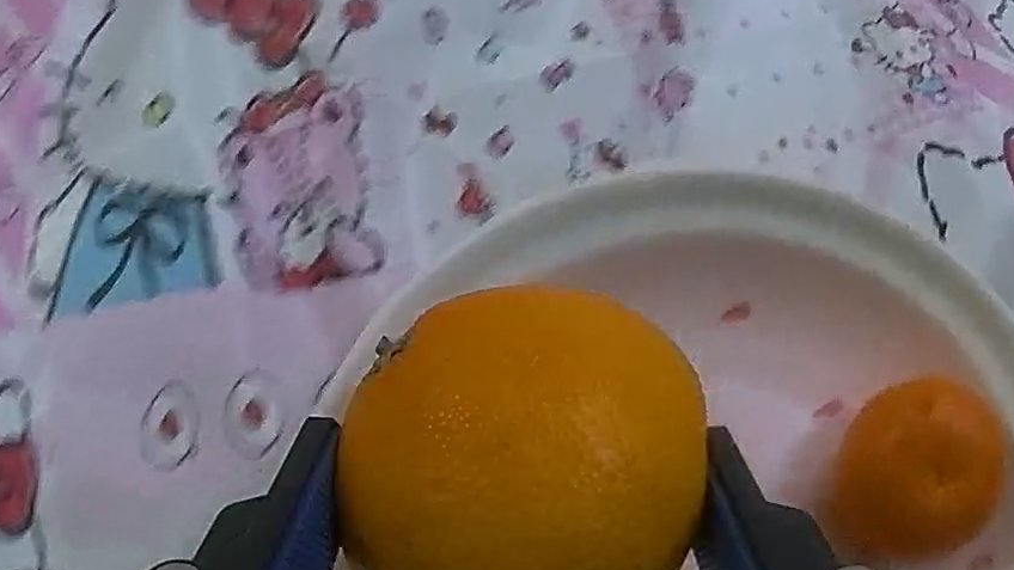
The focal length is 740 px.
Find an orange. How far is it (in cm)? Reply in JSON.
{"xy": [525, 448], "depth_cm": 9.2}
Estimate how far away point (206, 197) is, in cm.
18.5
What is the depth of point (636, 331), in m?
0.107
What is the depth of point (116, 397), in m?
0.162
